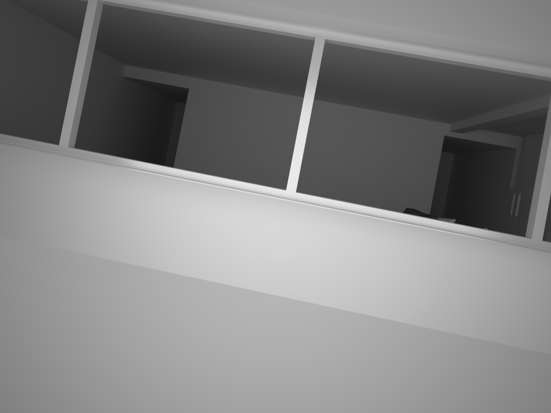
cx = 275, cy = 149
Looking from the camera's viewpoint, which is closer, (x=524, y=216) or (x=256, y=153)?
(x=524, y=216)

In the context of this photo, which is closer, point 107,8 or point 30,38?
point 107,8

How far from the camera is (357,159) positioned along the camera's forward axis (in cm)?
944

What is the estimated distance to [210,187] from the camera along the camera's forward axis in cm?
420

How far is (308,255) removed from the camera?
4118 millimetres

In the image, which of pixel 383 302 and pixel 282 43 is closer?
pixel 383 302

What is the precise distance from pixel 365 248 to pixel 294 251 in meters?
0.61

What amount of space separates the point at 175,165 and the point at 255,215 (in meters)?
5.84

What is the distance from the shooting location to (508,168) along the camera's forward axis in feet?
30.9

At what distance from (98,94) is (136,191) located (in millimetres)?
5246

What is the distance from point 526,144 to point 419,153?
191 centimetres

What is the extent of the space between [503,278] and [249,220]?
220 cm

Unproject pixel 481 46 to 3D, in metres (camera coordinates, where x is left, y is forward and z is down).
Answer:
(-1.77, 4.08, -0.89)

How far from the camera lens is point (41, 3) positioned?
5.82 m

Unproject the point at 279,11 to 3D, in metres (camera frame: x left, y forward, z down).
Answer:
(-0.04, 4.21, -1.23)

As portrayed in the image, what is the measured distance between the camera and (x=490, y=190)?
10.1 metres

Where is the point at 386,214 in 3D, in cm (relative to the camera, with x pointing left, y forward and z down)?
(-88, 377, 52)

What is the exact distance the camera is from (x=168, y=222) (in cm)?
421

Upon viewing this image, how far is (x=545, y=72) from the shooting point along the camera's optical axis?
3724 mm

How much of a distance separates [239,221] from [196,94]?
19.5 feet

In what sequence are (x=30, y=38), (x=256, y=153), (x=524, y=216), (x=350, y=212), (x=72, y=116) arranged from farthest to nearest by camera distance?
(x=256, y=153)
(x=524, y=216)
(x=30, y=38)
(x=72, y=116)
(x=350, y=212)

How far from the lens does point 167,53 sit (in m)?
7.57

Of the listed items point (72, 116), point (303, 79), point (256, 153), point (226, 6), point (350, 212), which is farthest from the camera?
point (256, 153)
